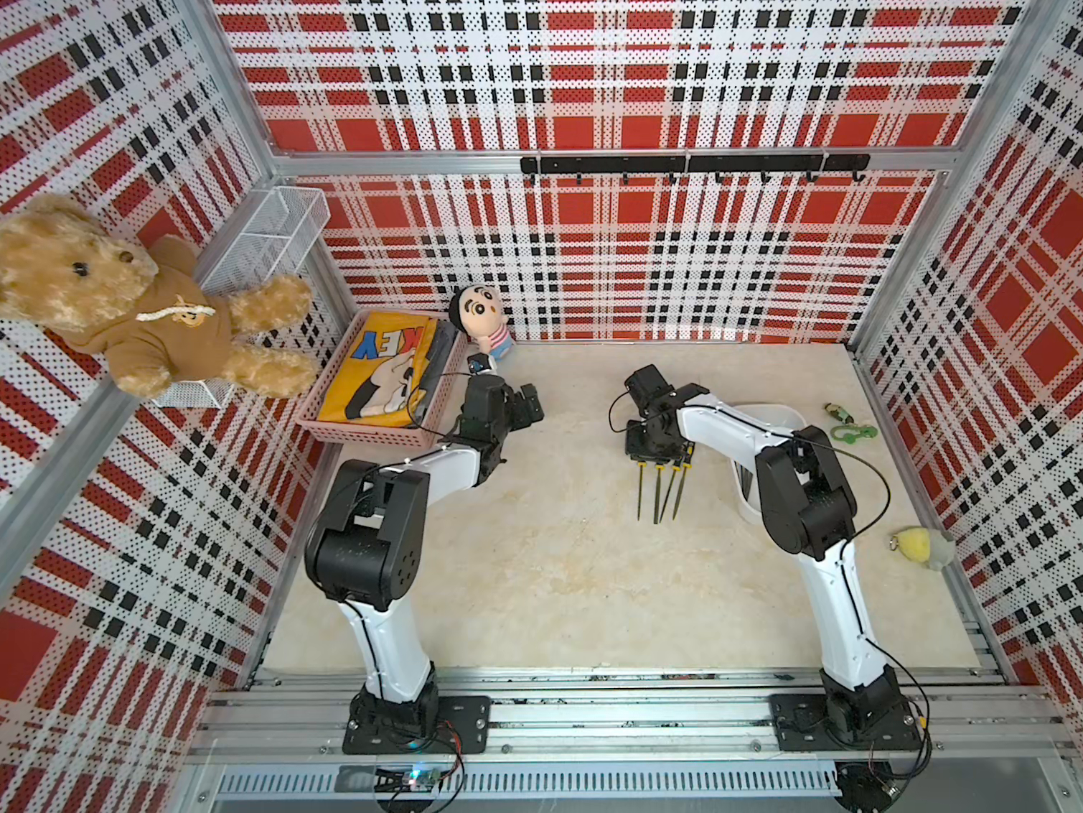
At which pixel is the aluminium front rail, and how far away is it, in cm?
(637, 708), 77.5 cm
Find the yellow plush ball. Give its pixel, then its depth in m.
(914, 541), 0.877 m
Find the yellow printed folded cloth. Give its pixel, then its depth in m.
(380, 377), 1.087 m
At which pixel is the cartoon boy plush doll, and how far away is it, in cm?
(476, 308), 110.6 cm
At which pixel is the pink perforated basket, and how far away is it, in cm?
(383, 434), 102.1 cm
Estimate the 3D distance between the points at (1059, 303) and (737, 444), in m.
0.53
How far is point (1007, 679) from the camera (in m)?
0.81
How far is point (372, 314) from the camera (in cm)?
119.2
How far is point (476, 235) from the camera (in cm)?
106.9
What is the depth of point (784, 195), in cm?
99.7
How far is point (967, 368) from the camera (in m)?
0.94
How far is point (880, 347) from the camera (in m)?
1.21
